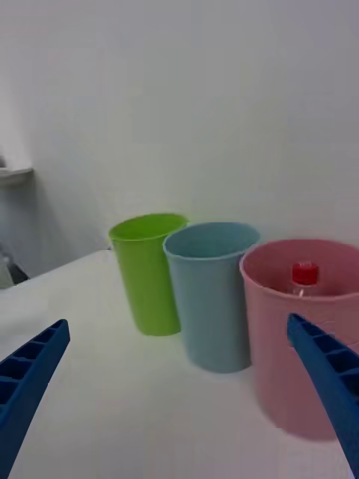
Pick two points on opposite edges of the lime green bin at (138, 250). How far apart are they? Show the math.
Physical span ≈ 26.4 cm
Edges: (141, 330), (149, 215)
Span in the image = √((149 − 141)² + (330 − 215)²) = 115 px
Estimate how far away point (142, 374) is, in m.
0.54
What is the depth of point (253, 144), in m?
0.51
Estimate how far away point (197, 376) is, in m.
0.52
